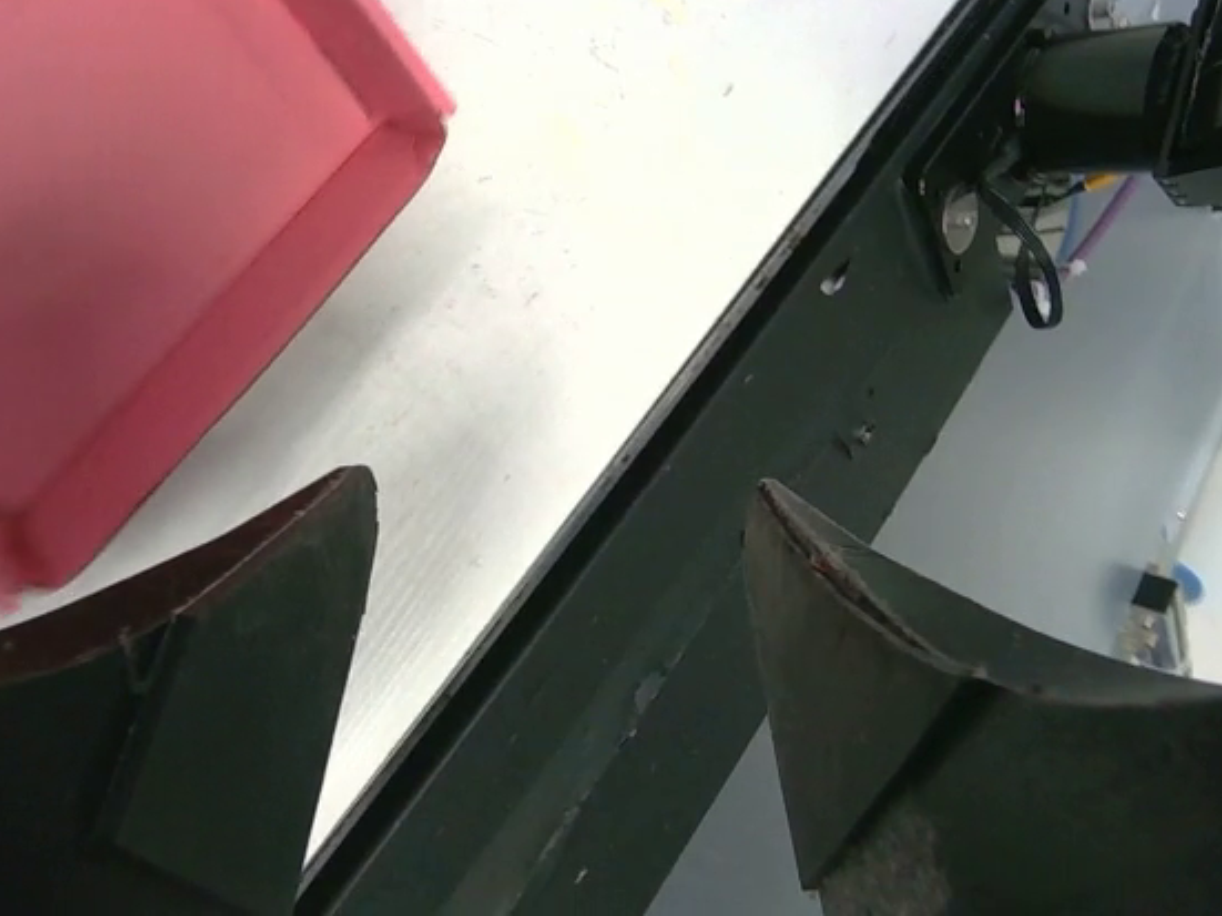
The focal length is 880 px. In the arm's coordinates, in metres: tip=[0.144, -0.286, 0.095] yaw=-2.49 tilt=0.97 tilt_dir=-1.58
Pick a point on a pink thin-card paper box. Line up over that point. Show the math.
Pink thin-card paper box: pixel (158, 116)
Going straight down, the gripper lands at: (341, 418)
Error right in the image ≈ -0.037 m
Error up in the image ≈ 0.066 m
Image right, in the arm's axes = (cos(yaw), sin(yaw)) = (cos(-2.49), sin(-2.49)) = (-0.795, -0.606)
Image up, in the arm's axes = (-sin(yaw), cos(yaw)) = (0.606, -0.795)
Move = error right · image right + error up · image up = -0.037 · (-0.795, -0.606) + 0.066 · (0.606, -0.795) = (0.069, -0.030) m
New position = tip + move = (0.144, -0.286) + (0.069, -0.030) = (0.213, -0.316) m
Distance to move = √(0.069² + (-0.030)²) = 0.075 m
Lined up before moving (within 0.02 m)? 0.075 ≥ 0.02, so no
